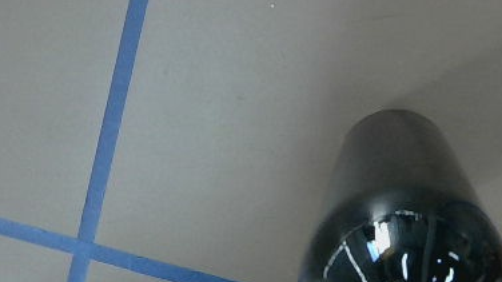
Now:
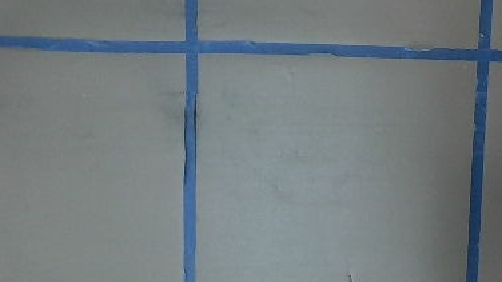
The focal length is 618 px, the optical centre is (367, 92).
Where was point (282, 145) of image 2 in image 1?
out of view
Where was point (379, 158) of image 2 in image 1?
out of view
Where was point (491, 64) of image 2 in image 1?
out of view
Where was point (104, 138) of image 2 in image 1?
out of view
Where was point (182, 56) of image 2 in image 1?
out of view
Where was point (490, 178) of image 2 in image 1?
[153, 30]
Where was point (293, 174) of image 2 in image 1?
out of view
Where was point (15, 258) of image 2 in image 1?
out of view
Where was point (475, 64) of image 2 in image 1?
out of view
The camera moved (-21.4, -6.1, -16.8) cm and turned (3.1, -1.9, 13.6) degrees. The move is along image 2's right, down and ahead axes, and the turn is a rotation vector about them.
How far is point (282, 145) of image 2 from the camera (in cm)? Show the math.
In image 1: out of view, so can't triangulate
Depth ≈ 51.8 cm
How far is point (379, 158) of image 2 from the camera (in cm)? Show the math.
In image 1: out of view, so can't triangulate
Depth ≈ 51.8 cm
